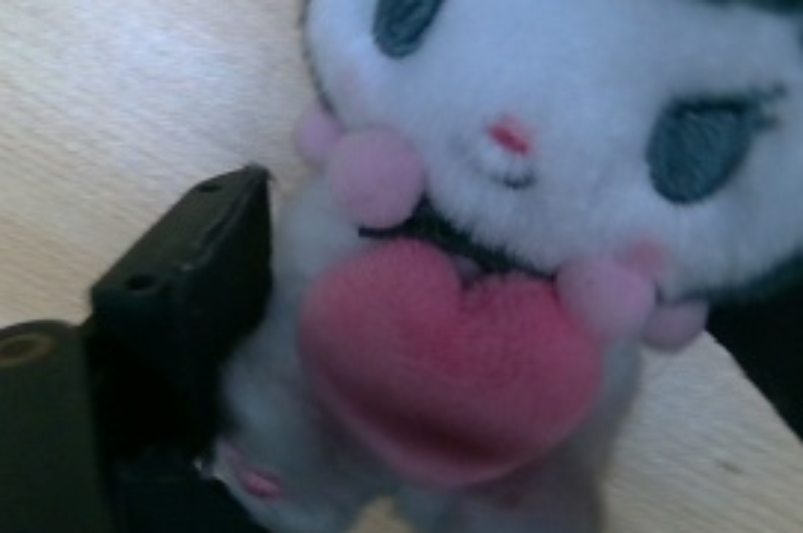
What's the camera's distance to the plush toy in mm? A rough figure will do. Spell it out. fifty-one millimetres
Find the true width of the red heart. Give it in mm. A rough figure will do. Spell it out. eighteen millimetres
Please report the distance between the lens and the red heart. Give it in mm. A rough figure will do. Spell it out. fifty-five millimetres
